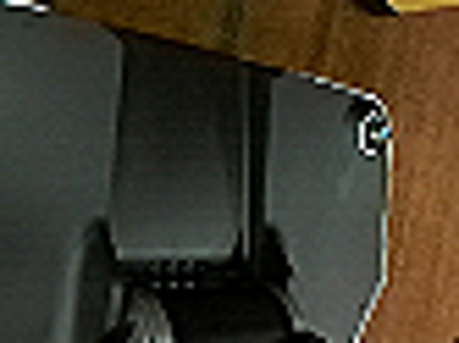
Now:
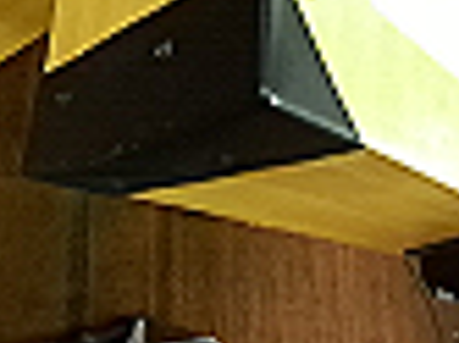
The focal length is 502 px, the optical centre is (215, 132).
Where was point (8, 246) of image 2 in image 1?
out of view
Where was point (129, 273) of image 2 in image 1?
[280, 44]
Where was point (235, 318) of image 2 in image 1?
hidden
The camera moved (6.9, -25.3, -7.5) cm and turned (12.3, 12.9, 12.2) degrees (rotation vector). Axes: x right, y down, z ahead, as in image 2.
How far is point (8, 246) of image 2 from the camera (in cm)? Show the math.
Same point in image 1: out of view, so can't triangulate
Depth ~ 87.5 cm
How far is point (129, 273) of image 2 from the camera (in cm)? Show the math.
Same point in image 1: (280, 44)
Lens distortion: small
With the camera's turn undone = (280, 44) rotated by (-12.3, -12.9, -12.2) degrees = (158, 153)
Parallax in y = 153 - 273 = -120 px
Pixels from centre = 153 - 132 = 21 px
Depth = (focal length * move down - pixels from centre * move ahead) / parallax = (502 * (-25.3) - 21 * (-7.5)) / (-120) = (-12700.6 - (-157.5)) / (-120) = -12543.1 / (-120) = 104.5 cm
